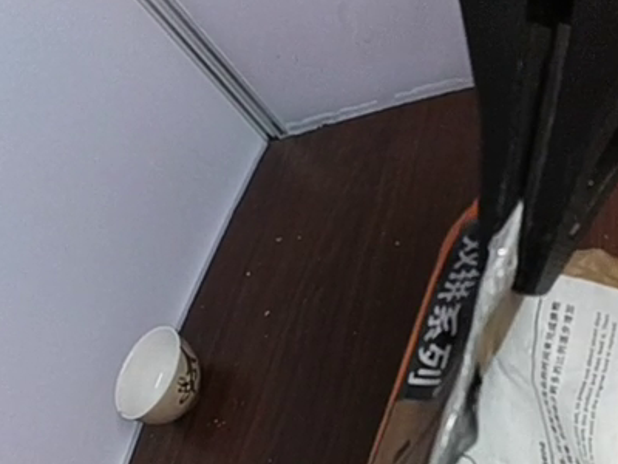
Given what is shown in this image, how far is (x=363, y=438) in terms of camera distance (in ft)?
1.370

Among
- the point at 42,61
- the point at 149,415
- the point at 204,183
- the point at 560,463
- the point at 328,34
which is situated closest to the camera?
the point at 560,463

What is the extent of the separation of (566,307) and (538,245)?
8.4 centimetres

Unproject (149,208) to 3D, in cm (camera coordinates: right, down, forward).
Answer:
(-22.7, -3.7, 72.1)

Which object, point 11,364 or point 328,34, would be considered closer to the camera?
point 11,364

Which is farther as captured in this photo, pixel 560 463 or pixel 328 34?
pixel 328 34

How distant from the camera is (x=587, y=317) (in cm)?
16.2

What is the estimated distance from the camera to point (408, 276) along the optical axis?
1.649 feet

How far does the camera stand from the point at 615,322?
16.1 centimetres

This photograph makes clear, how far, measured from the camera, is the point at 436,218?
0.529 m

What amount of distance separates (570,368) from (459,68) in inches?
23.98

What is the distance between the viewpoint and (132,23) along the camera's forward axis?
730mm

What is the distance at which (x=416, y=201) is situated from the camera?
0.562 meters

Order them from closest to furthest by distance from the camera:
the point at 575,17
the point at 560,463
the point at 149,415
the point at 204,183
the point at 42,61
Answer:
the point at 575,17
the point at 560,463
the point at 149,415
the point at 42,61
the point at 204,183

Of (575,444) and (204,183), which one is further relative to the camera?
(204,183)

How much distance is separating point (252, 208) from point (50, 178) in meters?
0.295

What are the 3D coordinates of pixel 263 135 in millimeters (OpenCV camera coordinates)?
(-81, -170, 908)

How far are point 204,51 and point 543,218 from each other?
0.803 meters

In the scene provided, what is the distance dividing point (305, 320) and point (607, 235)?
318 millimetres

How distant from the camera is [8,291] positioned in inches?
21.77

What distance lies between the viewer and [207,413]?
55.6 centimetres

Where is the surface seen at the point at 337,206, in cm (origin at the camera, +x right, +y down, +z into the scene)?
(3.5, -3.1, 64.3)

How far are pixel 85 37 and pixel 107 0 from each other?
77 millimetres
